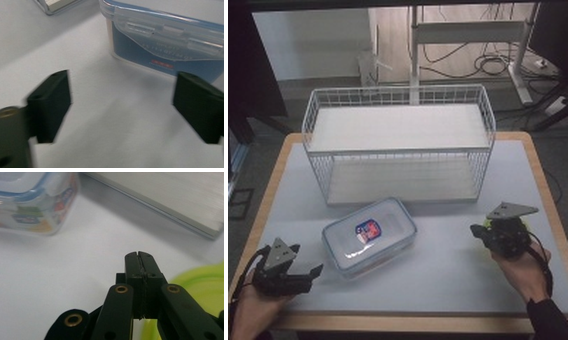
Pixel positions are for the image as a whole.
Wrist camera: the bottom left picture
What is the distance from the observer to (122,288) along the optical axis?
73mm

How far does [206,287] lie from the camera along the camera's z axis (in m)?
0.153

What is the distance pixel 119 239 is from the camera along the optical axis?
0.199m

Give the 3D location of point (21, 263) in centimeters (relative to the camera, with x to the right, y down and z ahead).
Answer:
(-11.1, 0.9, 19.6)

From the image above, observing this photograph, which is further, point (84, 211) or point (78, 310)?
point (84, 211)

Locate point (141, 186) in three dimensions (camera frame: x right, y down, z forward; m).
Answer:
(0.045, -0.105, 0.225)

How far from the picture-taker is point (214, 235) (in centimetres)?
17.8

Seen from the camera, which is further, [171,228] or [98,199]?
[98,199]

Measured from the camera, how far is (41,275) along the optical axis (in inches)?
7.28

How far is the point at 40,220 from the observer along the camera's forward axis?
0.614ft

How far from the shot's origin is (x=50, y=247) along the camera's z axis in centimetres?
20.3

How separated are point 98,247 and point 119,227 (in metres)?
0.043

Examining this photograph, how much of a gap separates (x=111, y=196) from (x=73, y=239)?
9.5cm

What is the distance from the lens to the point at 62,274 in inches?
7.18

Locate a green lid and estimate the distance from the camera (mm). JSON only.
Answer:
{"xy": [221, 290], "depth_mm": 150}

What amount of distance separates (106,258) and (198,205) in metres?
0.143

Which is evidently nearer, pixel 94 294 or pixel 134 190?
pixel 94 294

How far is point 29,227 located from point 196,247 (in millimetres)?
212
